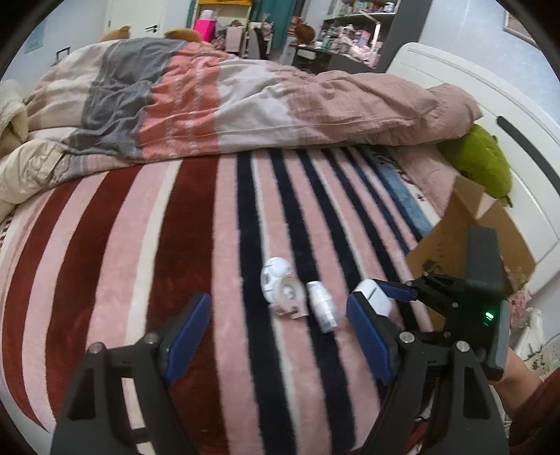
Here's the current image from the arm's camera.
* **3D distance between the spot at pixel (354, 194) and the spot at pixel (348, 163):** 12.7 centimetres.
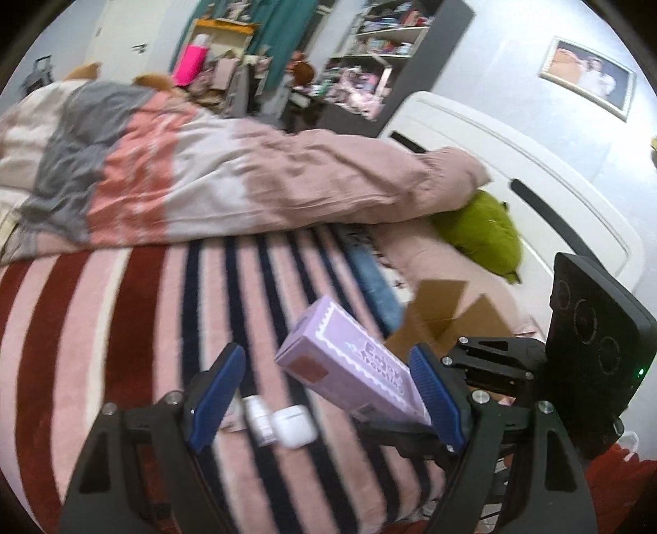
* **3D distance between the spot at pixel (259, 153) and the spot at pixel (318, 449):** 52.7 centimetres.
